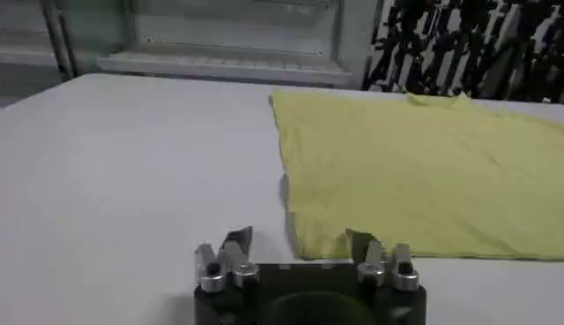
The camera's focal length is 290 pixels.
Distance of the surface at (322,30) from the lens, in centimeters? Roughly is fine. 133 cm
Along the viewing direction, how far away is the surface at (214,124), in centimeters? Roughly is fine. 43 cm
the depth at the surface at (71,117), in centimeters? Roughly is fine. 40 cm
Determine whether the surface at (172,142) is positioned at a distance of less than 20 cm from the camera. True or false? False
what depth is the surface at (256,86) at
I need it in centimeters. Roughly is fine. 61 cm
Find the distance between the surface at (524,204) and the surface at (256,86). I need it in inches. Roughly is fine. 19 in
